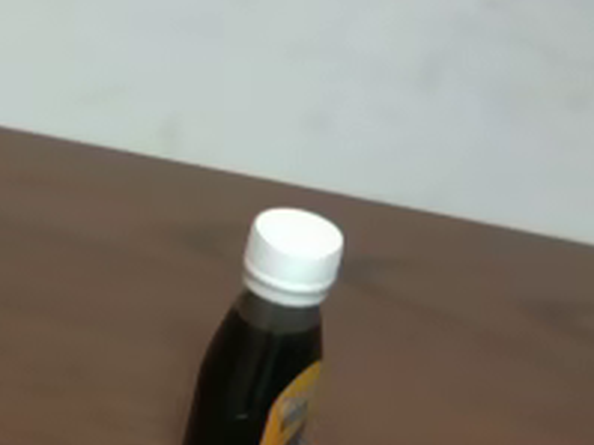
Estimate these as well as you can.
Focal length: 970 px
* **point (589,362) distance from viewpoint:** 50.9 centimeters
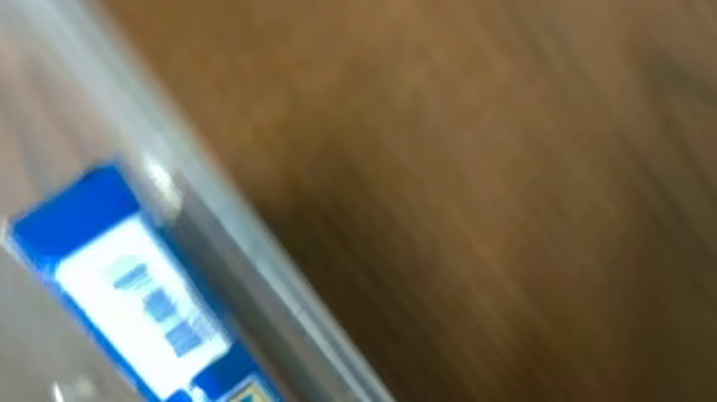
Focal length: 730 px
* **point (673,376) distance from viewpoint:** 28.7 centimeters
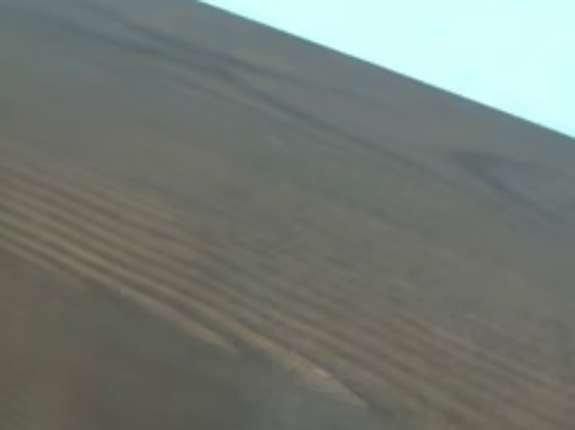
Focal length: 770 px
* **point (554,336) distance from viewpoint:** 38.9 centimeters
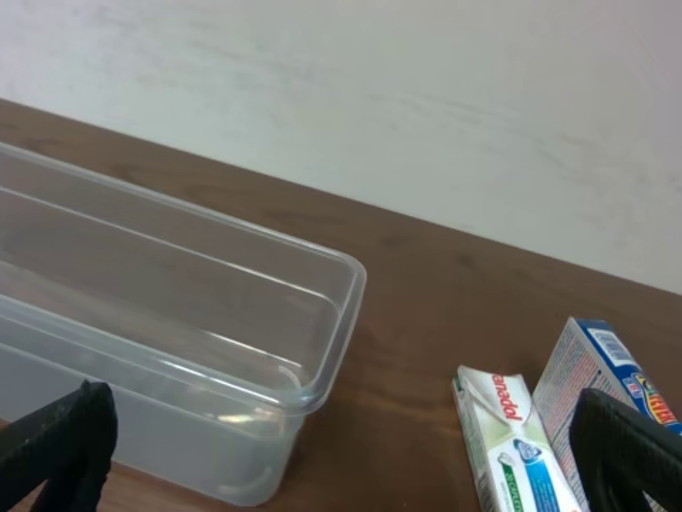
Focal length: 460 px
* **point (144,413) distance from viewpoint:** 22.3 centimeters
